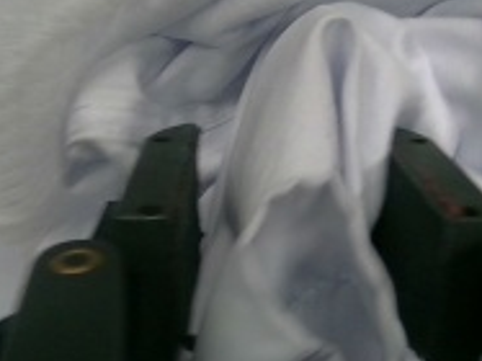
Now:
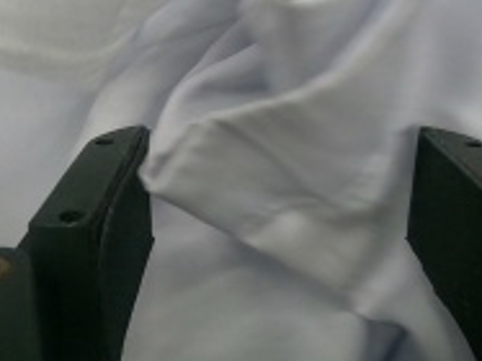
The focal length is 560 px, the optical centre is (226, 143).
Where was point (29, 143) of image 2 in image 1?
out of view
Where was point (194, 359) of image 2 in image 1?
out of view
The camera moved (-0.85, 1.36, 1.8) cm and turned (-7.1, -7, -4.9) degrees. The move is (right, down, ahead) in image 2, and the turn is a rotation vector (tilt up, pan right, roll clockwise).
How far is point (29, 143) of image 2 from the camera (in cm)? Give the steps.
Same point in image 1: out of view, so can't triangulate
Estimated depth ≈ 16.3 cm
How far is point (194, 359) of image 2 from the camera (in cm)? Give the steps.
Same point in image 1: out of view, so can't triangulate
Estimated depth ≈ 14.2 cm
